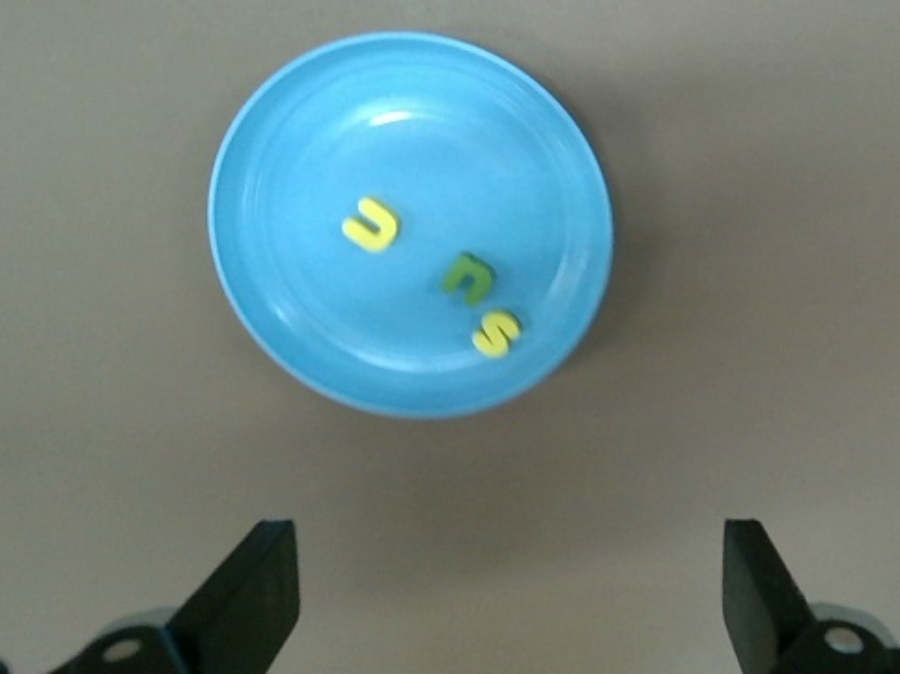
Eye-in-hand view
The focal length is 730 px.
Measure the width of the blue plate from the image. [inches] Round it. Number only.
8
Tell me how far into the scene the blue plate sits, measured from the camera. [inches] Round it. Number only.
15
